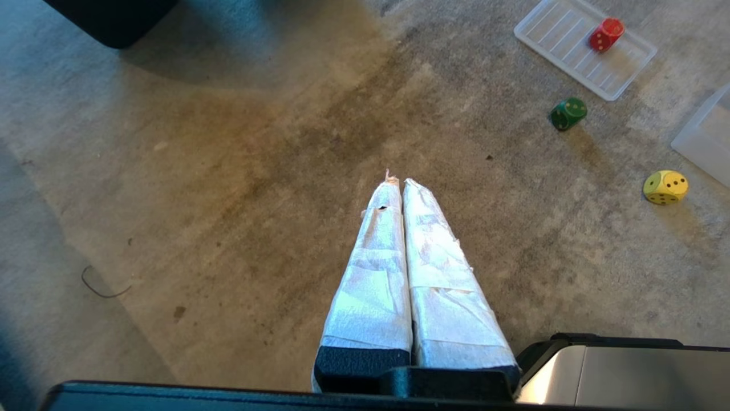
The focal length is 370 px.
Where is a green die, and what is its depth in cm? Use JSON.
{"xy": [568, 112], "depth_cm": 72.2}
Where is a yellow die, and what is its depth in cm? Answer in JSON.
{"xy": [665, 184], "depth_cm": 68.3}
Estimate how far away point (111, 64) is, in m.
0.815
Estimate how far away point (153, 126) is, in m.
0.771
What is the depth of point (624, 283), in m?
0.680
